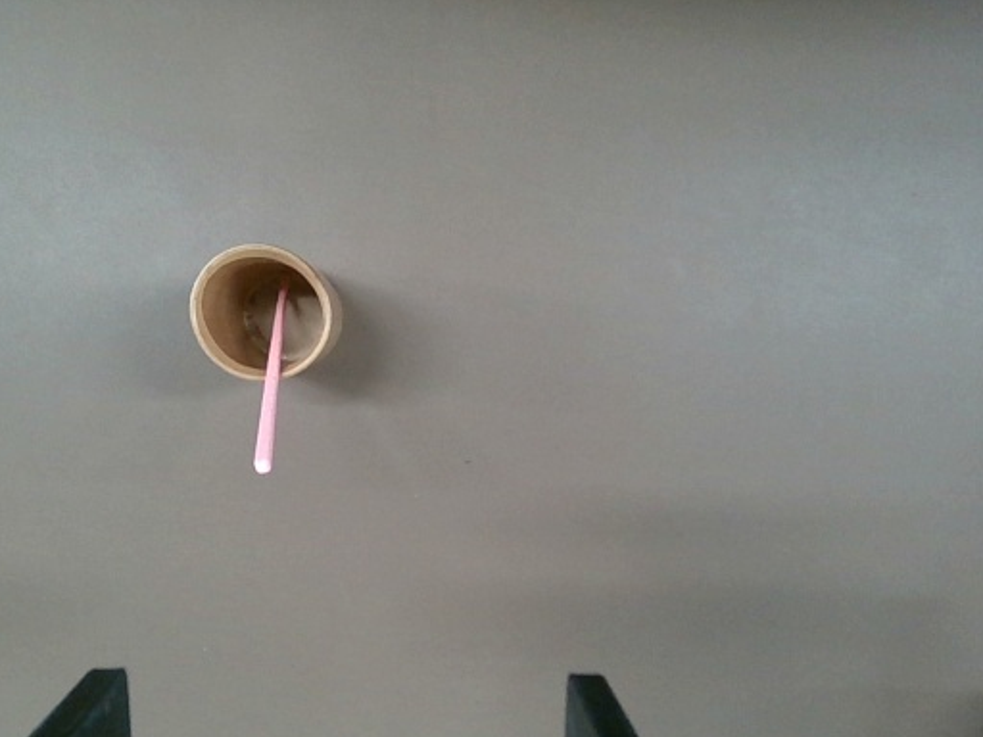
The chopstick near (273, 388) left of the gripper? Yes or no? Yes
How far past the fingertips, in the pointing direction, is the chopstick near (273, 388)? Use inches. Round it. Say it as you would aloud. Nine inches
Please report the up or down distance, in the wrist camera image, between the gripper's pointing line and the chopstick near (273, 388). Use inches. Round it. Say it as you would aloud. Two inches up
